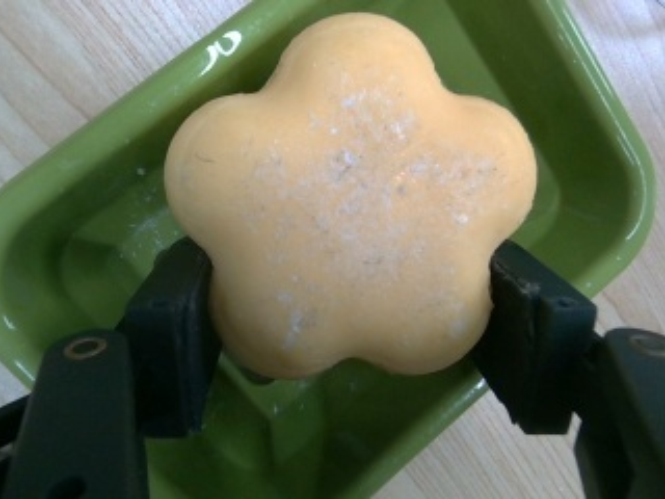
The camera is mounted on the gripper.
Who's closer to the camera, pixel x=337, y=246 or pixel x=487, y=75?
pixel x=337, y=246
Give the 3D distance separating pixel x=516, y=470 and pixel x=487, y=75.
4.6 in
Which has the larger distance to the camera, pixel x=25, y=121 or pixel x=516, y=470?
pixel x=516, y=470
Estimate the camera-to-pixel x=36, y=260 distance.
3.2 in
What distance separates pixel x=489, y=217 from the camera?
2.3 in
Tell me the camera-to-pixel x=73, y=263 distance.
3.6 in
